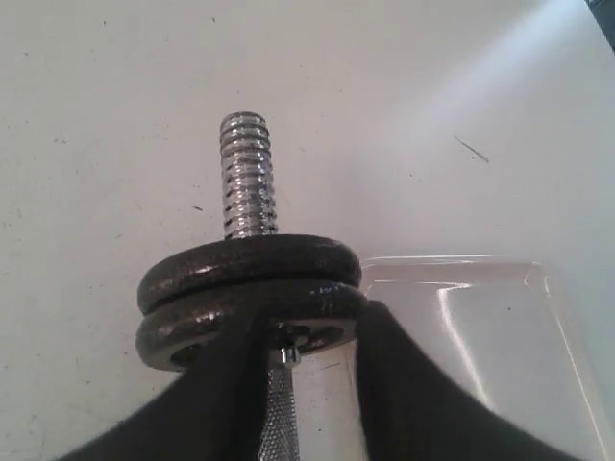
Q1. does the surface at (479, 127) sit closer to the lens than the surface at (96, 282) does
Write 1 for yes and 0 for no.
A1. 0

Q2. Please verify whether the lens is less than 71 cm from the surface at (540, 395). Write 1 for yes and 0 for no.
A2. 1

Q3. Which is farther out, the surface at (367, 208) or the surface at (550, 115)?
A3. surface at (550, 115)

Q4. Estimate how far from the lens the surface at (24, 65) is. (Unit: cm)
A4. 24.6

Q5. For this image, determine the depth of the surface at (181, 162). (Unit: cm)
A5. 25.6

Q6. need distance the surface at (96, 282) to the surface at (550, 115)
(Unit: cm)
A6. 41.8

